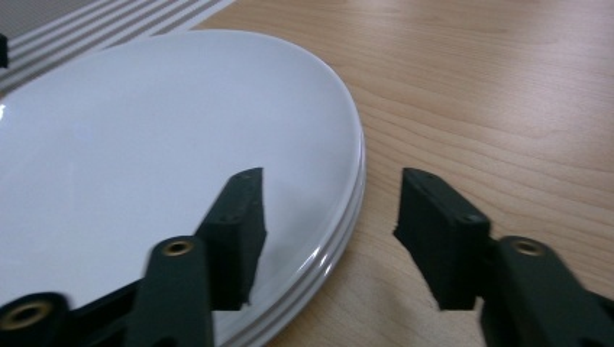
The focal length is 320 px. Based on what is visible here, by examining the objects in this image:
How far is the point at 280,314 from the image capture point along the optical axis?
9.4 centimetres

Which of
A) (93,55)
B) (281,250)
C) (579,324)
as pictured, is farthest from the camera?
(93,55)

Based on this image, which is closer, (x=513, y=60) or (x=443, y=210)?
(x=443, y=210)

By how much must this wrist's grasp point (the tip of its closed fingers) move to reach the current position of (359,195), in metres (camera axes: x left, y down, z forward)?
(-0.013, 0.001, 0.015)

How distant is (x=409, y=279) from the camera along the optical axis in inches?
4.92

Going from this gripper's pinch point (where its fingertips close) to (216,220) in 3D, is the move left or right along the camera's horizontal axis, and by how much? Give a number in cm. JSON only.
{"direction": "left", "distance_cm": 2.8}

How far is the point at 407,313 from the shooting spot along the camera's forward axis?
117mm

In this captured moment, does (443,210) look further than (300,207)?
No

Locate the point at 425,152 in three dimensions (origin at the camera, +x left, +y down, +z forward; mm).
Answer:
(-63, -12, 165)

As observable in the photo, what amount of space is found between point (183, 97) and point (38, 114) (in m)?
0.082

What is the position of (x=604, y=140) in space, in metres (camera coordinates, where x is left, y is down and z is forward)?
(-0.152, -0.017, 0.159)

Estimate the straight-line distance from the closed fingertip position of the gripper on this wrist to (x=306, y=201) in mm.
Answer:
25

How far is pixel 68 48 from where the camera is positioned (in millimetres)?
289

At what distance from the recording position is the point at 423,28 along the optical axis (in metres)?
0.239

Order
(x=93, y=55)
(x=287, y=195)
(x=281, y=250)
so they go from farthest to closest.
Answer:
(x=93, y=55) → (x=287, y=195) → (x=281, y=250)

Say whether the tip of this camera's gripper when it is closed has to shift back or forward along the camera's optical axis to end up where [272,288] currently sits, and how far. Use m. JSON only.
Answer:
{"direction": "back", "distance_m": 0.026}

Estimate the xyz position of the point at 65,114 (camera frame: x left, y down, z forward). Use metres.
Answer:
(0.142, -0.035, 0.185)

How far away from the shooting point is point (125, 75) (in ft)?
0.643

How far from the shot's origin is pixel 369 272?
0.420 feet

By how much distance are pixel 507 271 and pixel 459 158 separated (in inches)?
4.33

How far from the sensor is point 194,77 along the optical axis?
0.196 m

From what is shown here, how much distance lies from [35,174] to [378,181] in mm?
182

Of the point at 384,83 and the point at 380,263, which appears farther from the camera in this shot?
the point at 384,83

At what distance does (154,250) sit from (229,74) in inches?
5.88

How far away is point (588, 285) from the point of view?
11.6 cm

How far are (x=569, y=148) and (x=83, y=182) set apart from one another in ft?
0.827

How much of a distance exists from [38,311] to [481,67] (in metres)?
0.240
